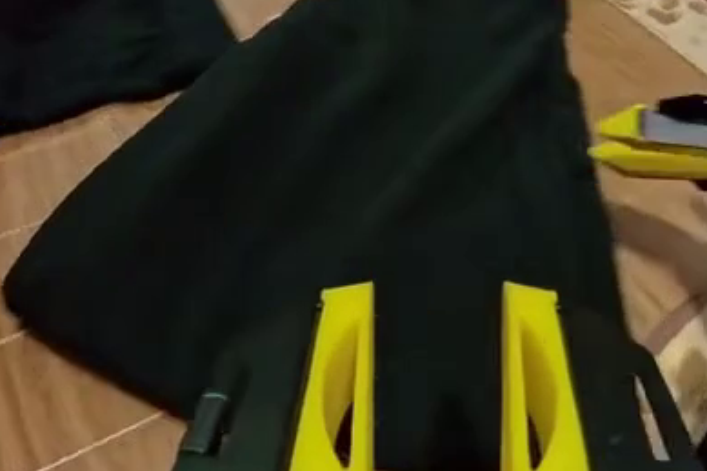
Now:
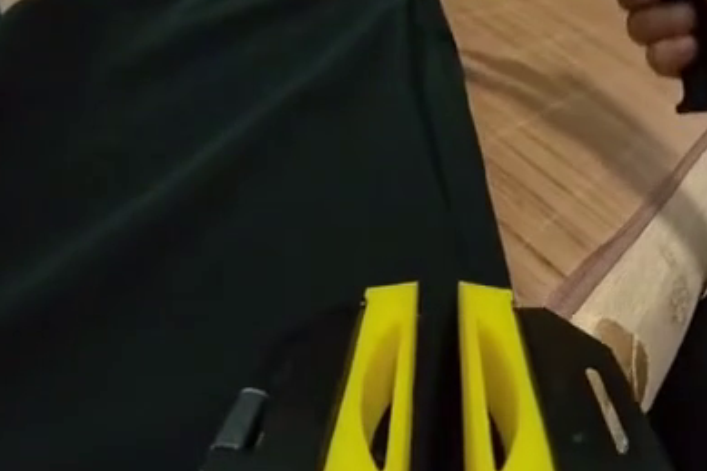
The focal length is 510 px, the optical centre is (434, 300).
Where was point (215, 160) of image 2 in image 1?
[436, 189]
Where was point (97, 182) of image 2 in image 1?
[348, 188]
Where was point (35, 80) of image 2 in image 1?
[285, 96]
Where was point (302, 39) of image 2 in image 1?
[483, 103]
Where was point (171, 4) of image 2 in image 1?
[383, 55]
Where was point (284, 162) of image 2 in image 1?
[484, 199]
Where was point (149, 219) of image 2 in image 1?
[395, 222]
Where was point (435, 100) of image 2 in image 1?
[586, 169]
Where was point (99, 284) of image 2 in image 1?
[362, 262]
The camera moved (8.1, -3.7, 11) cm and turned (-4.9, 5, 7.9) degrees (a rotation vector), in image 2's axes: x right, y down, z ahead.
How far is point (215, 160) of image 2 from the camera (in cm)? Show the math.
Same point in image 1: (436, 189)
Lens distortion: too large to triangulate
Depth ≈ 27.5 cm
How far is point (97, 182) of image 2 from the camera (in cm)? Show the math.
Same point in image 1: (348, 188)
Lens distortion: too large to triangulate
Depth ≈ 24.6 cm
